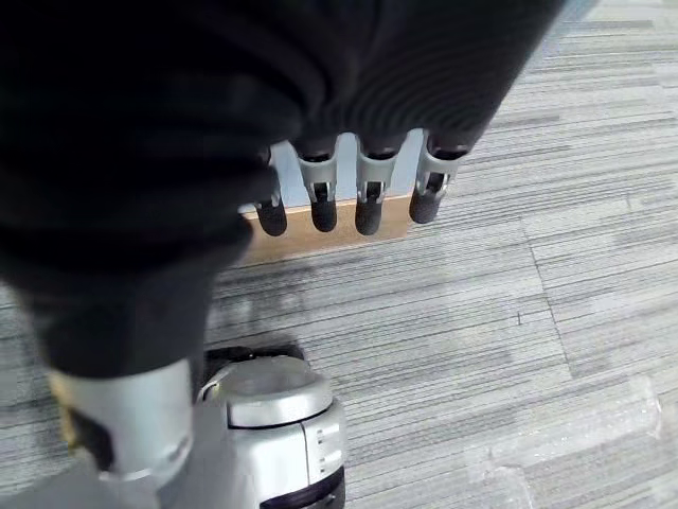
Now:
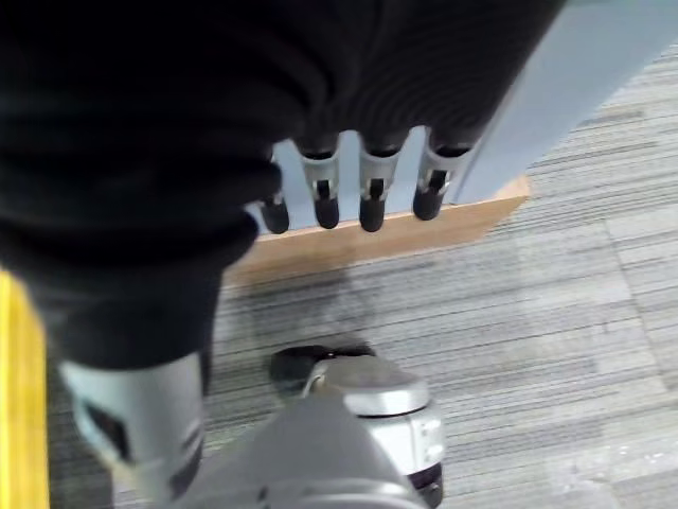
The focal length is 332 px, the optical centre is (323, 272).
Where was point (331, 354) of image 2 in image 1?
[250, 355]
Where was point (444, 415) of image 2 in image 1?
[368, 412]
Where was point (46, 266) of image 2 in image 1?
on the gripper
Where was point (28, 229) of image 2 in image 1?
on the gripper
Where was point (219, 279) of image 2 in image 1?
on the gripper
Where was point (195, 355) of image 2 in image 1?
on the gripper
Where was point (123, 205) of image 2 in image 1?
on the gripper
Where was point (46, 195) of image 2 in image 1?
on the gripper
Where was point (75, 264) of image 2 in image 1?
on the gripper
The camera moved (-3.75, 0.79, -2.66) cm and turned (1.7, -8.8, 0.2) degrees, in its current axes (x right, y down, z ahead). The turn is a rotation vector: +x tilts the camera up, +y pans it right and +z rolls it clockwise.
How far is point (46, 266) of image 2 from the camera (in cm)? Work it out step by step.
Same point in image 1: it moves with the camera, so can't triangulate
Estimated depth ≈ 5.3 cm
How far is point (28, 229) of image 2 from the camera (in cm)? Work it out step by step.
Same point in image 1: it moves with the camera, so can't triangulate
Estimated depth ≈ 5.1 cm
